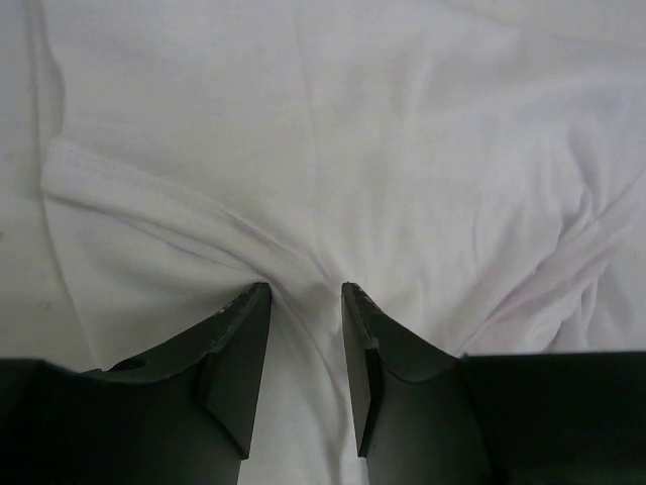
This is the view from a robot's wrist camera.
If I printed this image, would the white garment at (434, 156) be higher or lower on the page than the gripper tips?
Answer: Higher
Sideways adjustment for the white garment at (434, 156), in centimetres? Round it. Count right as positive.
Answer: +6
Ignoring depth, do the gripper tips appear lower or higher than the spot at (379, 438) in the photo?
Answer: Higher
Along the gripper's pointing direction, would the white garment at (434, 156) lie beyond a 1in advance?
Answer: Yes
